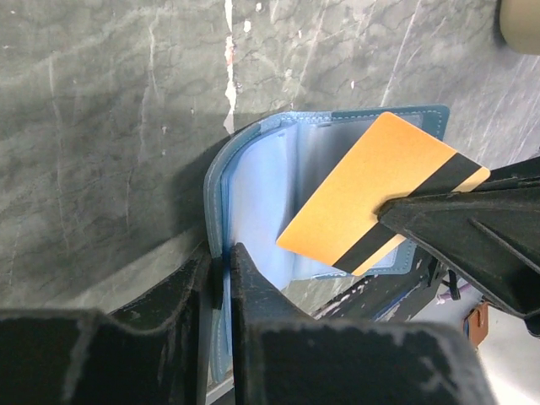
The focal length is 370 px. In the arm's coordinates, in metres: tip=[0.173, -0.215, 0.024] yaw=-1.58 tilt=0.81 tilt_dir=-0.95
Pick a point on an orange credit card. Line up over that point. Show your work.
Orange credit card: pixel (358, 198)
Spot straight below the gripper: (194, 227)
Error right in the picture ~ 0.059 m
Error up in the picture ~ 0.013 m
Picture right, in the arm's axes = (cos(yaw), sin(yaw)) = (cos(-1.58), sin(-1.58)) = (-0.009, -1.000)
Picture up, in the arm's axes = (-sin(yaw), cos(yaw)) = (1.000, -0.009)
Move = error right * picture right + error up * picture up = 0.059 * (-0.009, -1.000) + 0.013 * (1.000, -0.009) = (0.012, -0.059) m
Goal = tip + move = (0.173, -0.215) + (0.012, -0.059) = (0.185, -0.274) m
Distance to move = sqrt(0.012**2 + (-0.059)**2) = 0.060 m
Lined up to begin with (within 0.02 m)? 0.060 >= 0.02, so no
